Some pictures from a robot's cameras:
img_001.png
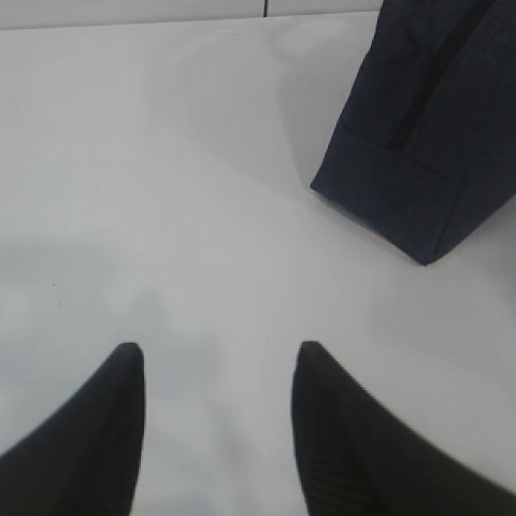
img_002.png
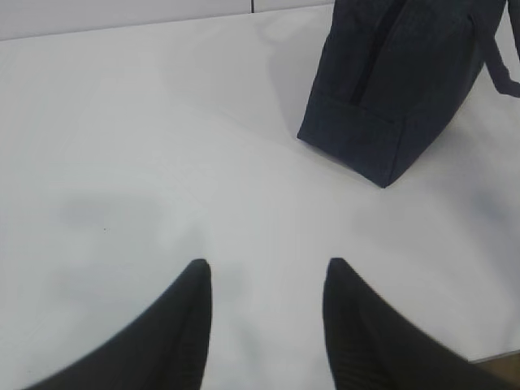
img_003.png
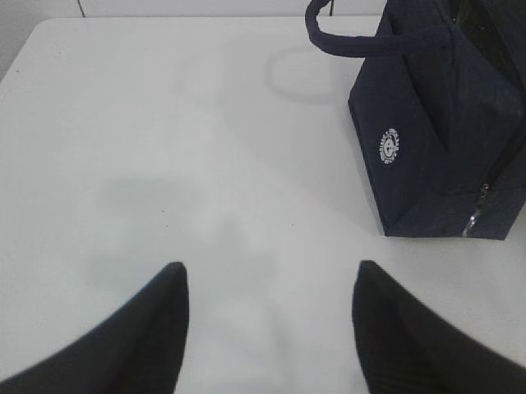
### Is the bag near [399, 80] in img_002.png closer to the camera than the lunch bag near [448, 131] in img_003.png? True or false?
False

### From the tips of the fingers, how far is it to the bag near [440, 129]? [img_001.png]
31.1 centimetres

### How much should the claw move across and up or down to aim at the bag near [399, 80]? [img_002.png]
12.3 centimetres right, then 2.7 centimetres up

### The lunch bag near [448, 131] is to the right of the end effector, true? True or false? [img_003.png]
True

